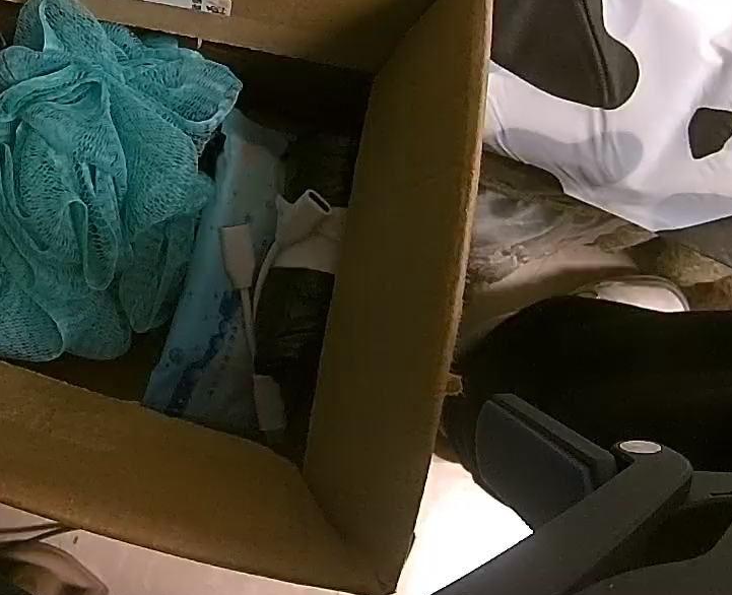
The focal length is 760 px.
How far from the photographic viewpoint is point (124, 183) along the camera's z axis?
0.738 ft

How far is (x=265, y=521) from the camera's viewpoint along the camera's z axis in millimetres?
181

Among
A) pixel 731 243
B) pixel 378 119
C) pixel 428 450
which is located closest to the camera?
pixel 428 450

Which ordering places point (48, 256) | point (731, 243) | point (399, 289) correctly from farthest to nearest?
point (731, 243) → point (48, 256) → point (399, 289)

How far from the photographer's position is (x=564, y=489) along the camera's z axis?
102 millimetres

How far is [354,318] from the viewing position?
0.733 feet

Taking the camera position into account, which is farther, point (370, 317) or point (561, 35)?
point (561, 35)

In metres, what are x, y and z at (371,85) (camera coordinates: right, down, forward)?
(0.003, -0.073, 0.257)

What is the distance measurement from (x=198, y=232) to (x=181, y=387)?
0.06m

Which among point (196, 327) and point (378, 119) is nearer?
point (378, 119)

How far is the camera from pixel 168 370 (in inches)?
10.41

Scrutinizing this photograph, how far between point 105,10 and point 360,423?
6.26 inches

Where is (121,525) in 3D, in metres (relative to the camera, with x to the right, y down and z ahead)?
(-0.050, 0.050, 0.152)

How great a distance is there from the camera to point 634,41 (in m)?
0.26

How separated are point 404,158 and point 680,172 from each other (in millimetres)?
148

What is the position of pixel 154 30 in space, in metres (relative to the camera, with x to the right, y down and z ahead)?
(-0.071, -0.091, 0.242)

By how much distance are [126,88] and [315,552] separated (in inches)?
6.13

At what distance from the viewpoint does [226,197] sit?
10.42 inches

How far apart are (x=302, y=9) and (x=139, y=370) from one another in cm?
13.9

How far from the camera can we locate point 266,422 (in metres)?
0.29

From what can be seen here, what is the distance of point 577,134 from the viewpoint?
283mm

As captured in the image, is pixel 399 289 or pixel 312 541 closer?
pixel 312 541

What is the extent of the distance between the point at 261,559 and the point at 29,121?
6.20 inches
